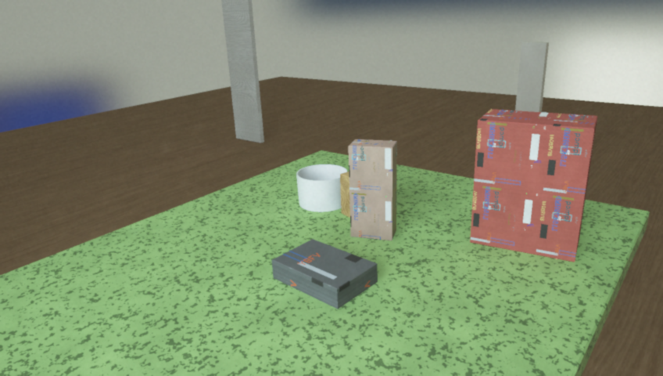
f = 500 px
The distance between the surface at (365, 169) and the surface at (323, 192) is 13.0 centimetres.
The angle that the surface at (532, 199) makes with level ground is 90°.
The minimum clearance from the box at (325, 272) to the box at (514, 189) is 15.7 centimetres.
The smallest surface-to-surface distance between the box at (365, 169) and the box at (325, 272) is 7.1 centimetres.
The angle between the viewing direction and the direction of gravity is 69°.
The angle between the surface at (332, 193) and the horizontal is 89°.
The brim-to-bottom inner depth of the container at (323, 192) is 4.8 centimetres.
